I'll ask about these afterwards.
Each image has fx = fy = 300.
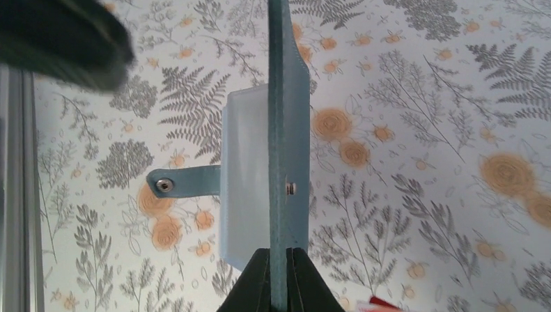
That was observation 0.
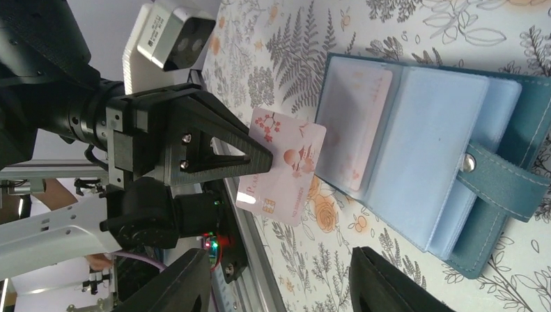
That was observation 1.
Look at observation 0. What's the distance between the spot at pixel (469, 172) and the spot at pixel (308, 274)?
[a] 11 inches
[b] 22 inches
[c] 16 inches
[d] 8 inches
[a]
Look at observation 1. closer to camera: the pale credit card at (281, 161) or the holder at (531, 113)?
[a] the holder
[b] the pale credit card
[a]
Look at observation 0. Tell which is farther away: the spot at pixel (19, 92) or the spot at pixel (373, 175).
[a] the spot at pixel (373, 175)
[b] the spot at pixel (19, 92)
[b]
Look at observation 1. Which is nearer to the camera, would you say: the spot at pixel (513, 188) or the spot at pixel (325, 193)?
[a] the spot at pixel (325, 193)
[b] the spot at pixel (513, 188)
[b]
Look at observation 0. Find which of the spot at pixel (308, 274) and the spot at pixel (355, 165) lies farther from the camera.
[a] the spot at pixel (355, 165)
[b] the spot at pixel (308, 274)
[a]
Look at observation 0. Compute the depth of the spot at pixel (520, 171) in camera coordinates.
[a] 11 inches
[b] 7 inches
[a]
